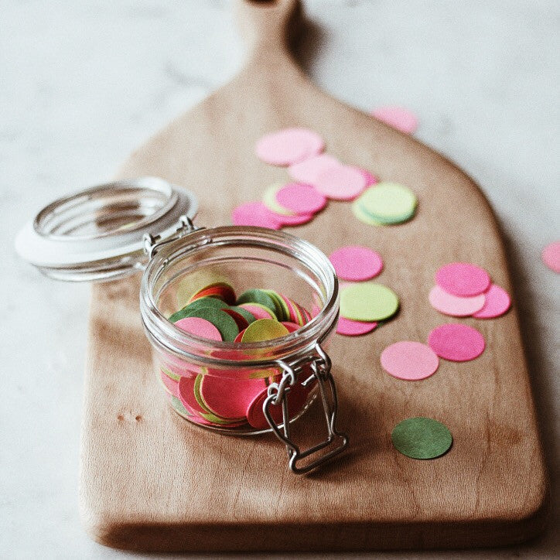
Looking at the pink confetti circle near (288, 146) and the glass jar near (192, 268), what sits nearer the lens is the glass jar.
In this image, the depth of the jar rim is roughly 38.2 centimeters.
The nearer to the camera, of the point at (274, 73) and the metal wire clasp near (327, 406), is the metal wire clasp near (327, 406).
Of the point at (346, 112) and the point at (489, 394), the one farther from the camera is the point at (346, 112).
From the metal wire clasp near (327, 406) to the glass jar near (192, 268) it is 7.8 centimeters.
